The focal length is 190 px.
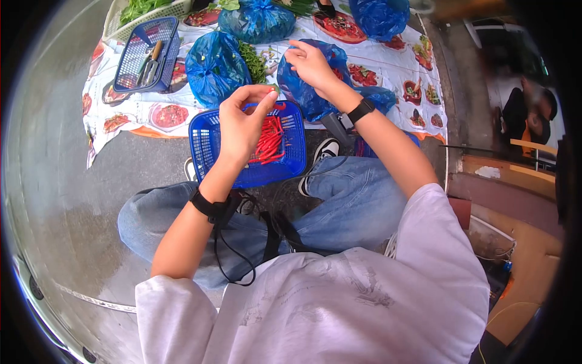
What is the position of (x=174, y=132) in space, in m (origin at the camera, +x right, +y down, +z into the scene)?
(-0.449, -0.201, 0.644)

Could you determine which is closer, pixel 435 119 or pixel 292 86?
pixel 292 86

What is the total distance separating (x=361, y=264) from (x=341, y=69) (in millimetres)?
635

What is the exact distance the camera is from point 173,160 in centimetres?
66.7

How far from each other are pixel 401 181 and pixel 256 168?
1.609ft

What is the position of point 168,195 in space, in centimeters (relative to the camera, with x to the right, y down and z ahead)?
(-22.2, 2.4, 30.6)

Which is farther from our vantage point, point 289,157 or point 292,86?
point 289,157

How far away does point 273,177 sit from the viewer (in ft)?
1.879

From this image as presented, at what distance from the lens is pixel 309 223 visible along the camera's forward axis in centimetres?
48.1

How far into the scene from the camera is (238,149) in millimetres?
266

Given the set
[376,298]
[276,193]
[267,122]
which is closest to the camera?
[376,298]

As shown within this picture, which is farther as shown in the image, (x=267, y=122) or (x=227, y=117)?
(x=267, y=122)

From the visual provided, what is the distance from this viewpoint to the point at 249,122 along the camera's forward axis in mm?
267

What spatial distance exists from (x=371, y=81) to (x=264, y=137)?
0.660 meters

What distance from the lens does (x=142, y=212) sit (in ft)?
0.832

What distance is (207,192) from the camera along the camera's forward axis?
0.262m

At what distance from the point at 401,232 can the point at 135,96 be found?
1.019 m

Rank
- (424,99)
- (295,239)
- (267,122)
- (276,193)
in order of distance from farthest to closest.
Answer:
1. (424,99)
2. (276,193)
3. (267,122)
4. (295,239)

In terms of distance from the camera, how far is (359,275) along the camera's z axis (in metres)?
0.251

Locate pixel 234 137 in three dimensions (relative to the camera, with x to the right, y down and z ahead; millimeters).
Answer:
(-76, -67, 264)

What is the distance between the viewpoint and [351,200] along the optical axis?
458 mm

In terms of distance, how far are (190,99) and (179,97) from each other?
0.054 metres

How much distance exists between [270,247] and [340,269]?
0.197 meters
